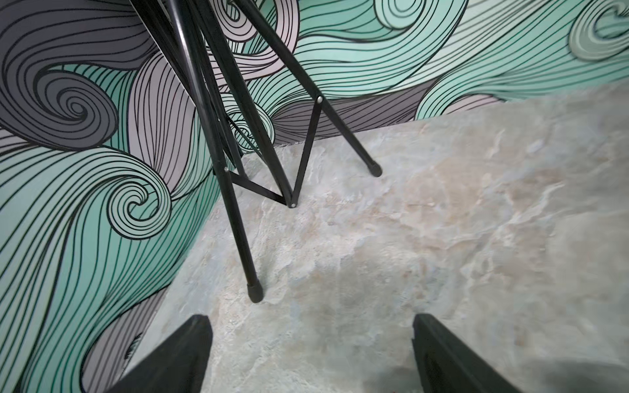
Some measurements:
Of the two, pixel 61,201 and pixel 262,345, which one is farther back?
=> pixel 61,201
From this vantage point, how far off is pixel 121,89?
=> 36.2 centimeters
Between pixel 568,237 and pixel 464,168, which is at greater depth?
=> pixel 464,168
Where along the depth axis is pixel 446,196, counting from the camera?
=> 30.4 centimeters
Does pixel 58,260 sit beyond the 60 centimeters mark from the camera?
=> no
